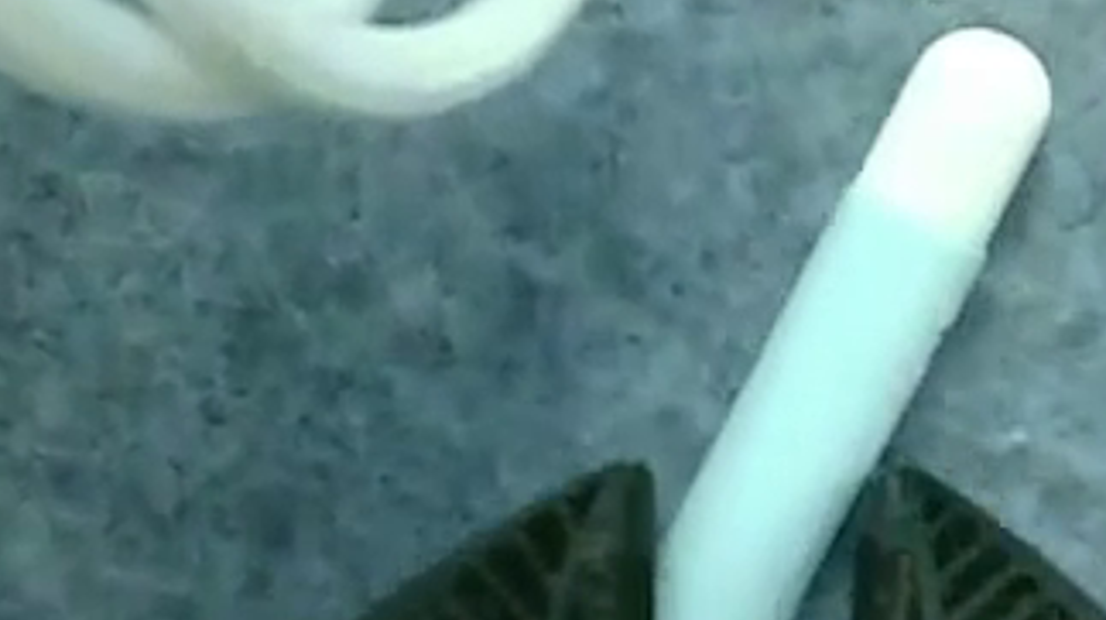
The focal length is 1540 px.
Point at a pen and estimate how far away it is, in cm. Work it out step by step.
Pixel: (813, 399)
Endpoints: (686, 497), (816, 566)
Apparent span = √((816 - 686)² + (566 - 497)²) = 147 px
Physical span ≈ 1.2 cm
Depth = focal length · physical span / apparent span = 1540 · 1.2 / 147 = 12.6 cm
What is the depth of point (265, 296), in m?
0.135
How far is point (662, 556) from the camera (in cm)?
12.4
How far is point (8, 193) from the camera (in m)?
0.140
